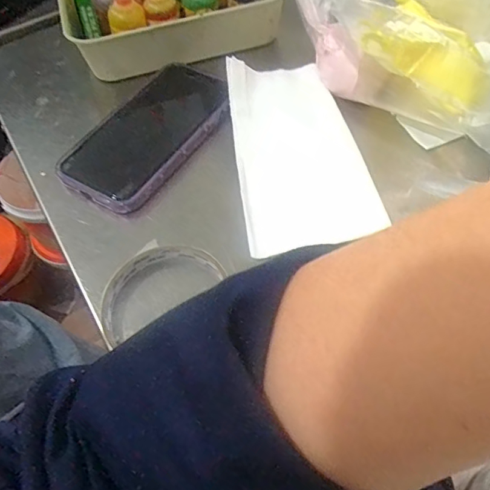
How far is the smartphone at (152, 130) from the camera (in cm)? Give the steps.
Opposite edges: (210, 75), (88, 199)
Actual span parallel to the image plane ≈ 14.2 cm
Apparent span = sqrt((210 - 88)^2 + (199 - 75)^2) = 174 px
Focal length ≈ 490 px
Depth = focal length * actual span / apparent span = 490 * 14.2 / 174 = 40.0 cm
